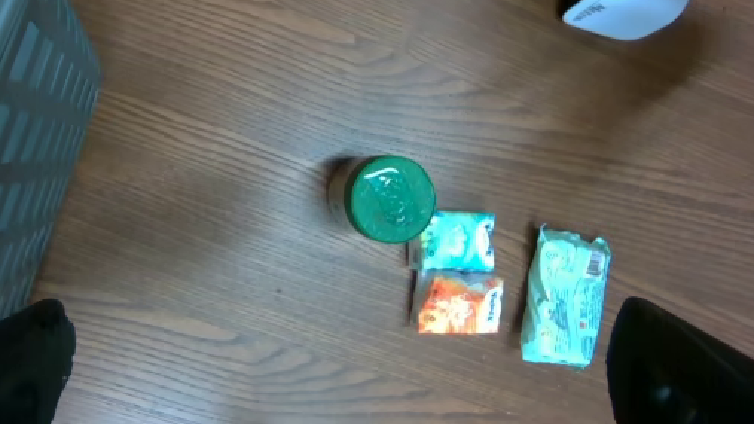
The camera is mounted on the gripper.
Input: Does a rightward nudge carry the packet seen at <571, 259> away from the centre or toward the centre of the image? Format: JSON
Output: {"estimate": "away from the centre"}
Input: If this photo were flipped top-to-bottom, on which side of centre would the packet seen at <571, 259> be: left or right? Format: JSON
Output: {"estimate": "right"}
